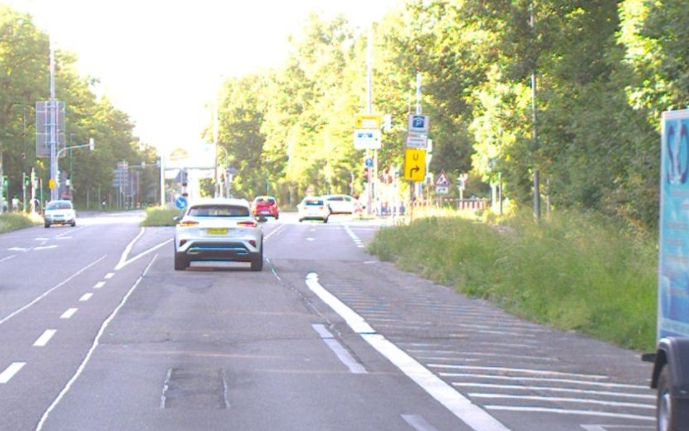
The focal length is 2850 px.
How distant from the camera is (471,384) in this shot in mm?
23708

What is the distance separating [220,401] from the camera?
2148 cm

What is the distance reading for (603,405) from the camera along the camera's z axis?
21594 millimetres

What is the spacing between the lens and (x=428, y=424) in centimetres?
1942

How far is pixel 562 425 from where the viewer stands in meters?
19.7
